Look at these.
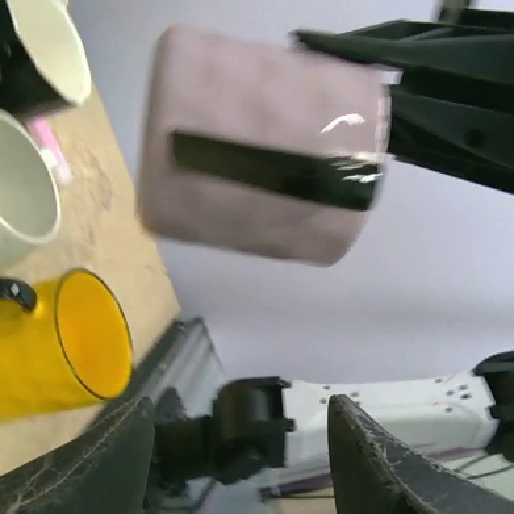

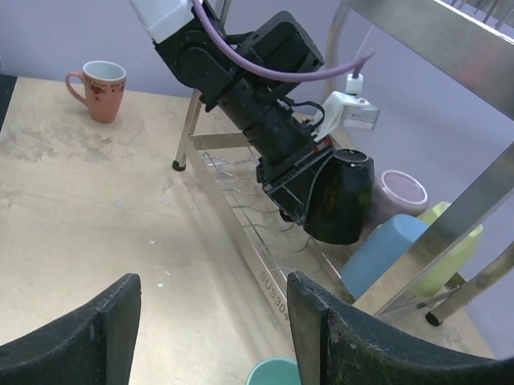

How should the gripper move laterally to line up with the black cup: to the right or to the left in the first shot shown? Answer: left
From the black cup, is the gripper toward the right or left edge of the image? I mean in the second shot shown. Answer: left
